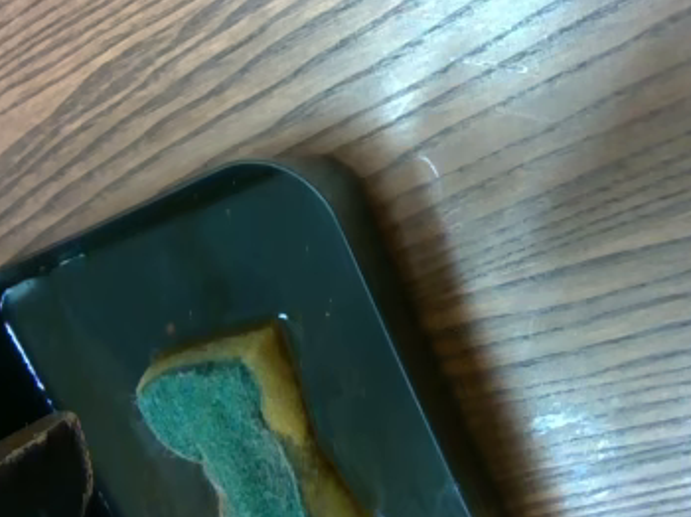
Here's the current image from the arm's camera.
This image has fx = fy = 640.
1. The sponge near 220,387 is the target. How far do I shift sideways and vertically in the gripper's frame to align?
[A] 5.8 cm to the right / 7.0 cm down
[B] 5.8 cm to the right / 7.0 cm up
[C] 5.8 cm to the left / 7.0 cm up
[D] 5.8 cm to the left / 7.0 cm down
[D] 5.8 cm to the left / 7.0 cm down
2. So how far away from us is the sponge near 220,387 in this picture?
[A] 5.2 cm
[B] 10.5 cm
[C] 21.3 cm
[C] 21.3 cm
